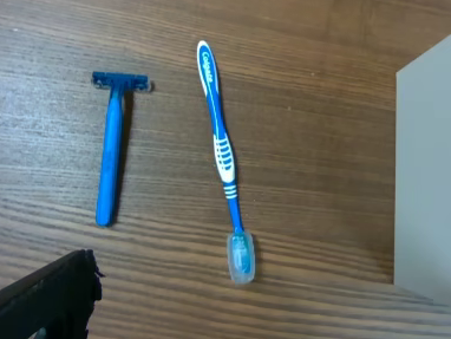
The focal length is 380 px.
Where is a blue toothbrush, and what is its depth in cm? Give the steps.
Pixel: (241, 259)
Endpoints: (209, 48), (245, 282)
Span in the image = √((245 - 209)² + (282 - 48)²) = 237 px
True span ≈ 18.1 cm
Depth = focal length × true span / span in the image = 380 × 18.1 / 237 = 29.0 cm
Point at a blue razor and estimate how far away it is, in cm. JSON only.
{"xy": [121, 82], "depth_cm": 28.4}
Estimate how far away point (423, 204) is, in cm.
27.6
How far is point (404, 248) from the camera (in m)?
0.298
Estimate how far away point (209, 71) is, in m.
0.303
